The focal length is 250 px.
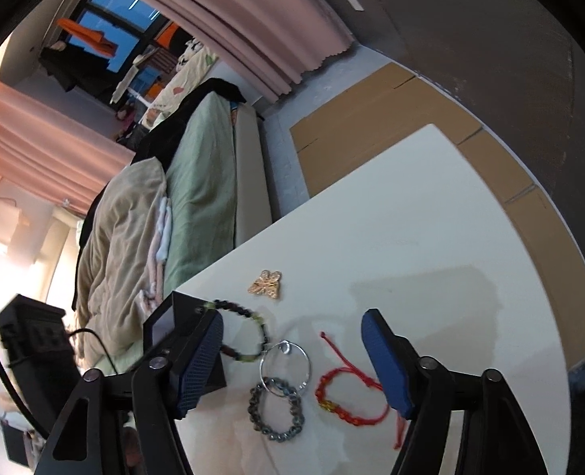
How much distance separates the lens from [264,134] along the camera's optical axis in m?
1.404

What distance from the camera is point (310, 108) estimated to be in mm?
1199

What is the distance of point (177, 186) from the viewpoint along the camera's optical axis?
2.133 ft

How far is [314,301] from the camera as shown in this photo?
20.7cm

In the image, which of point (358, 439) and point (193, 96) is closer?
point (358, 439)

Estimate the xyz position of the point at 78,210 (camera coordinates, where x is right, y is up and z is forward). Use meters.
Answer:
(-2.033, 0.291, 1.695)

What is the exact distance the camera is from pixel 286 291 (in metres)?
0.232

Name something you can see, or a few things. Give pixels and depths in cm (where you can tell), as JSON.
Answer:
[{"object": "red cord", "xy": [350, 399]}, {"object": "silver hoop", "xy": [286, 369]}, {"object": "gold butterfly", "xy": [267, 285], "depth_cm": 24.8}, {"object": "grey bracelet", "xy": [276, 413]}]

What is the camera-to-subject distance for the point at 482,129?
0.549 metres

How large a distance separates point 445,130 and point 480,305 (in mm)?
759

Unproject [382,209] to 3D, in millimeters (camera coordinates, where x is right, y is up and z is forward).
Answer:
(75, 24, 198)

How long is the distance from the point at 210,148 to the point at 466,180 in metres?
0.767

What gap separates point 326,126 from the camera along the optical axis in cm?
104.4

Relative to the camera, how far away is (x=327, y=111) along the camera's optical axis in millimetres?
1085

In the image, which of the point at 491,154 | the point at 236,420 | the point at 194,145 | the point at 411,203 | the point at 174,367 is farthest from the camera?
the point at 194,145

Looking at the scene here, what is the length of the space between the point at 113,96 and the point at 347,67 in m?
1.615

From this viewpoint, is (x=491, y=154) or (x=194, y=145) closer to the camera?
(x=491, y=154)

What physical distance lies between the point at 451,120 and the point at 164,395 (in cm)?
92.7
